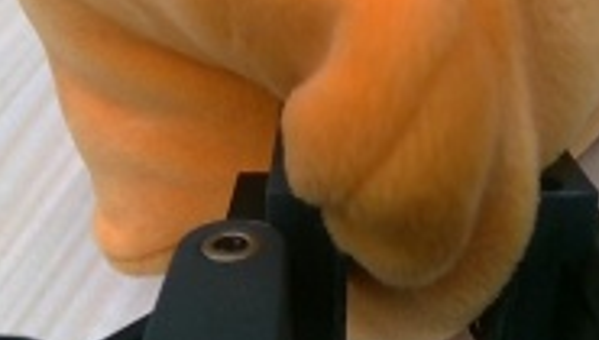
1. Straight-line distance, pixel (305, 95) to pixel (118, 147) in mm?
44 mm
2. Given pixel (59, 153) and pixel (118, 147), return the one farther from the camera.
pixel (59, 153)
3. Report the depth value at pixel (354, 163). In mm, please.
70 mm
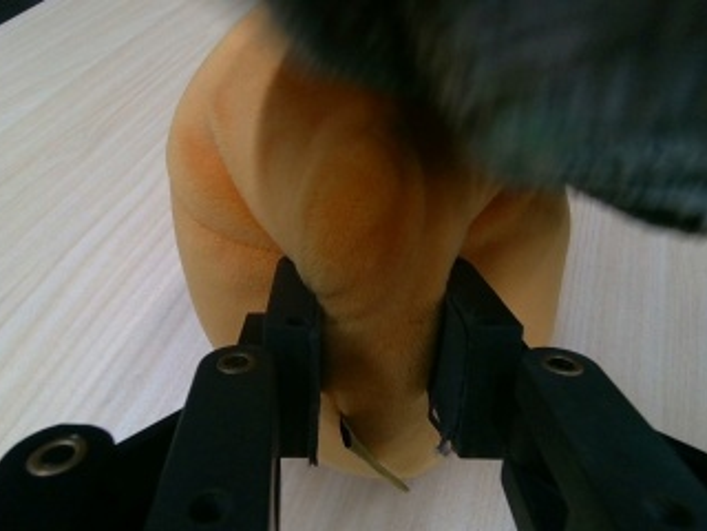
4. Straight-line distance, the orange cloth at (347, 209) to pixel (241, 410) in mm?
34 mm
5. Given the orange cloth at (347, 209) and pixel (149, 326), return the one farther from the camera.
pixel (149, 326)
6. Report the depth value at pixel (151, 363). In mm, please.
189 mm
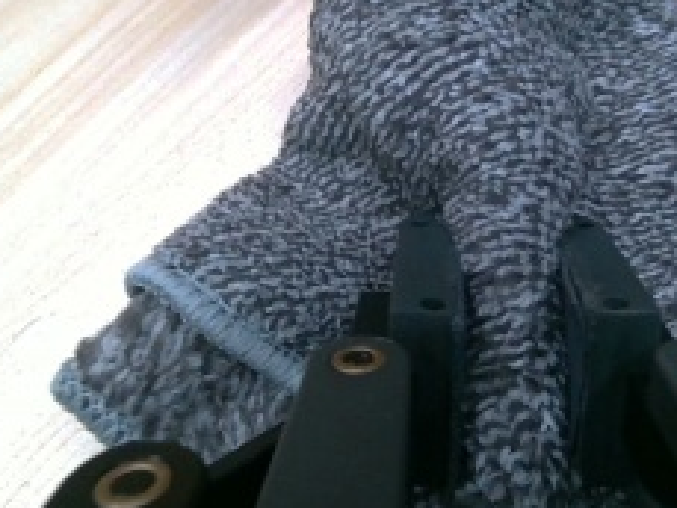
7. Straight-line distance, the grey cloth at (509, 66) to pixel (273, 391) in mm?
64 mm
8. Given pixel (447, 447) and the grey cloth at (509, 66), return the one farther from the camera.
the grey cloth at (509, 66)
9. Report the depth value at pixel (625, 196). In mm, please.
107 mm
